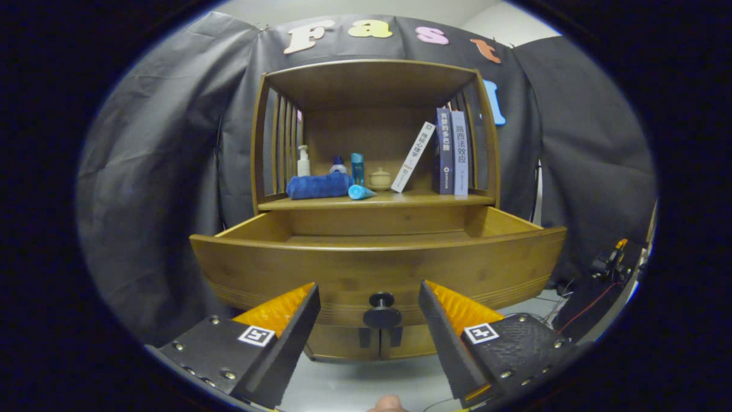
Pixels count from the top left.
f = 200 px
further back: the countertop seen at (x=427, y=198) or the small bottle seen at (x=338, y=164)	small bottle
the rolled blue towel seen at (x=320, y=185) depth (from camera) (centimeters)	48.7
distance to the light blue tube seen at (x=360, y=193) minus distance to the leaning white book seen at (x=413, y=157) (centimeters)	-13.3
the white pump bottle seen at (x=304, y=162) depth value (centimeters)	63.9
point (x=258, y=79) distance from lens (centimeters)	64.6
